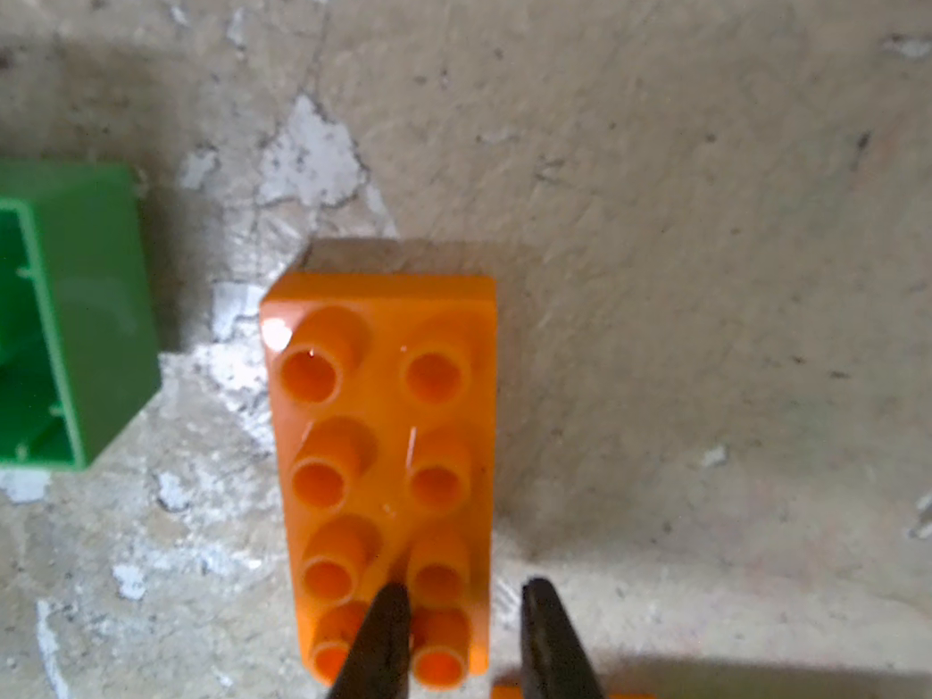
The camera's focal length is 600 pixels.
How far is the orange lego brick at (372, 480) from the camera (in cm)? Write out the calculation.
Real span: about 3.0 cm
Opposite edges: (279, 479), (491, 482)
Apparent span = sqrt((491 - 279)^2 + (482 - 479)^2) = 212 px
Depth = focal length * real span / apparent span = 600 * 3.0 / 212 = 8.5 cm
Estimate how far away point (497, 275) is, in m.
0.09
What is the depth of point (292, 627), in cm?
11.2
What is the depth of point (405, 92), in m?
0.08
